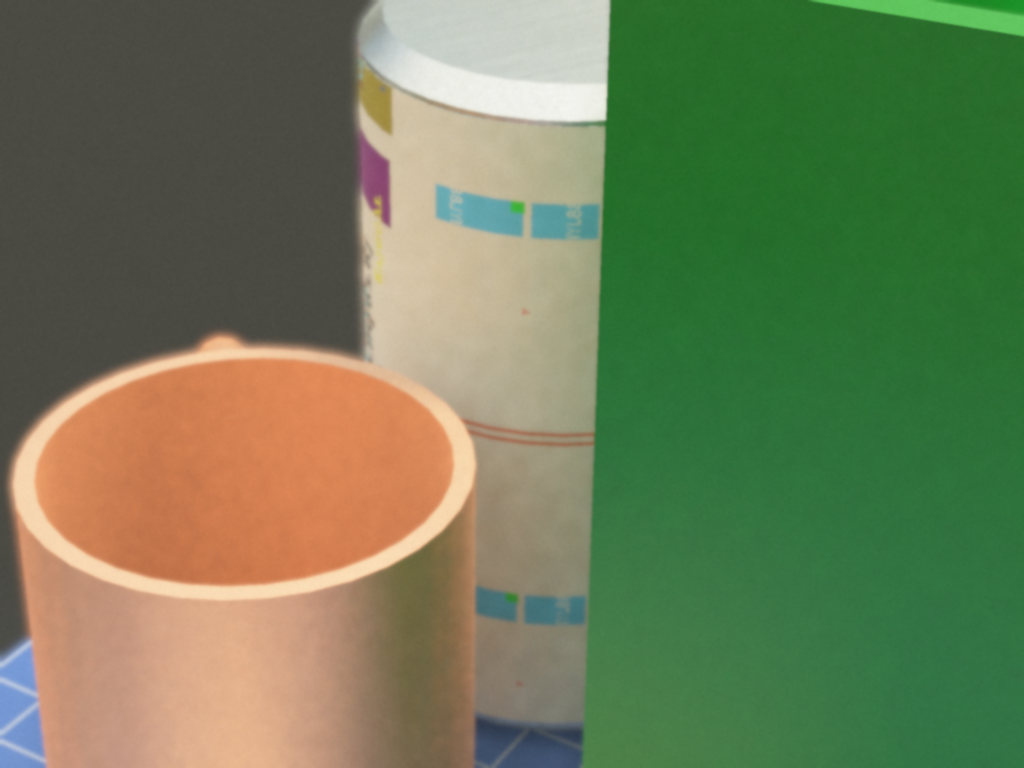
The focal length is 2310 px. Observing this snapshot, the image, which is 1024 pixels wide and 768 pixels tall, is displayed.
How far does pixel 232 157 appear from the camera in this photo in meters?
2.702

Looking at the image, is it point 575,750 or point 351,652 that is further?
point 575,750

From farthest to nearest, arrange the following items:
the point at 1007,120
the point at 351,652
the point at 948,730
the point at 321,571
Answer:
the point at 321,571, the point at 351,652, the point at 948,730, the point at 1007,120

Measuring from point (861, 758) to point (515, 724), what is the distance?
0.121m

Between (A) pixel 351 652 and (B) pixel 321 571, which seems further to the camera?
(B) pixel 321 571

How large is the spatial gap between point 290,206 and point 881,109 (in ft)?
7.796

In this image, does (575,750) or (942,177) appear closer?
(942,177)

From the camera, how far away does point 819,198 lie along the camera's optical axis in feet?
0.821

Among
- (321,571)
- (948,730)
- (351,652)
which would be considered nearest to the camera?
(948,730)

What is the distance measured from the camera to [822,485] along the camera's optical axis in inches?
10.55

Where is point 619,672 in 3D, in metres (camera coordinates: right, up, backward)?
(0.014, -0.037, -0.294)

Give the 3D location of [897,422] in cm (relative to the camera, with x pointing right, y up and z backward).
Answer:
(4.3, -0.4, -26.0)

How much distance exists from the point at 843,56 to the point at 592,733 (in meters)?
0.103

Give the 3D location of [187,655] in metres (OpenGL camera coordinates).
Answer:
(-0.044, -0.037, -0.311)

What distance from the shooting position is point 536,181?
0.343 meters

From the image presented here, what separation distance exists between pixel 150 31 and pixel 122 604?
2792 millimetres

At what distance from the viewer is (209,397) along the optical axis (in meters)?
0.362

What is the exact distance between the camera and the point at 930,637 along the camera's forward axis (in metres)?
0.272

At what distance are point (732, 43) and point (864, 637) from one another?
76 mm

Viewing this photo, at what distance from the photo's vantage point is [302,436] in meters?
0.367

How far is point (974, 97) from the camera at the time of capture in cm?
23.8

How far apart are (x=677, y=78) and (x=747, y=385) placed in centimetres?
3.8

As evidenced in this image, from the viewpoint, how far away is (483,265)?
0.353 m
